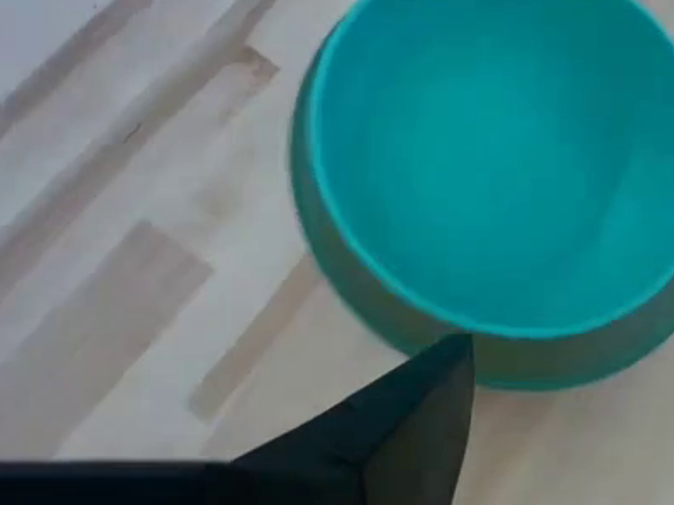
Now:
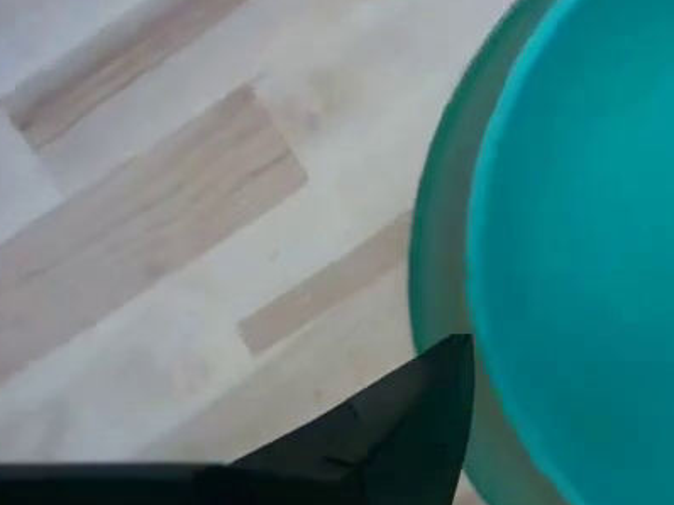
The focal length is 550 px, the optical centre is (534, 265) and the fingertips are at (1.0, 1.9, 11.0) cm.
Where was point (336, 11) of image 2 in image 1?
[199, 146]
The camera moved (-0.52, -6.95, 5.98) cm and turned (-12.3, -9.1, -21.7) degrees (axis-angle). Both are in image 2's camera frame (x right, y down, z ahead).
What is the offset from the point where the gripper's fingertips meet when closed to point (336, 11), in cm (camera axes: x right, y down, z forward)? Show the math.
In image 1: (199, 146)
Lens distortion: small
With the camera's turn undone = (199, 146) rotated by (12.3, 9.1, 21.7) degrees = (372, -74)
Shift in y = -74 - 11 = -85 px
Pixels from centre = -74 - 265 = -339 px
Depth = (focal length * move down - pixels from centre * move ahead) / shift = (550 * (-6.95) - (-339) * 5.98) / (-85) = (-3822.5 - (-2027.22)) / (-85) = -1795.28 / (-85) = 21.1 cm
Right of the camera = (x - centre x) * depth / focal length = (336 - 534) * 21.1 / 550 = -7.6 cm
Down from the camera = (y - centre y) * depth / focal length = (11 - 265) * 21.1 / 550 = -9.7 cm
Offset = (right, down, depth) - fingertips = (-7.6, -9.7, 21.1) - (1.0, 1.9, 11.0) = (-8.6, -11.6, 10.1) cm
Between the fingers? no
